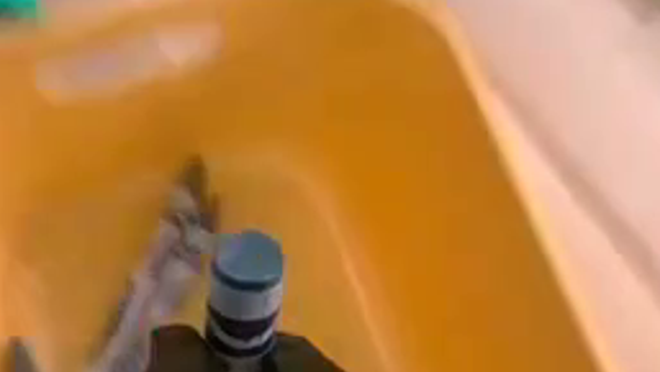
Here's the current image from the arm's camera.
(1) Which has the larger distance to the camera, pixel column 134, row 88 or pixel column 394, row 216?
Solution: Pixel column 394, row 216
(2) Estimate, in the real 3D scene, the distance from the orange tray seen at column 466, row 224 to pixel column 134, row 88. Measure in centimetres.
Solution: 9.0 cm
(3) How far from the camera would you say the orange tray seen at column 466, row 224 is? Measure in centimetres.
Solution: 21.6 cm
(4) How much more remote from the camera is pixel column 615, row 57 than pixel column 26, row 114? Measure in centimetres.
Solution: 10.8 cm
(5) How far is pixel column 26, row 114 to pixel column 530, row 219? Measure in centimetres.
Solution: 12.3 cm
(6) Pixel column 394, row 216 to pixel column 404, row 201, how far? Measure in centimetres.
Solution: 0.9 cm
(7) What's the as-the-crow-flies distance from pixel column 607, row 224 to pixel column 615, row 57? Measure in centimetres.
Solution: 6.2 cm
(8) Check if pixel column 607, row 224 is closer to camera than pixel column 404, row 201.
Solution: Nope
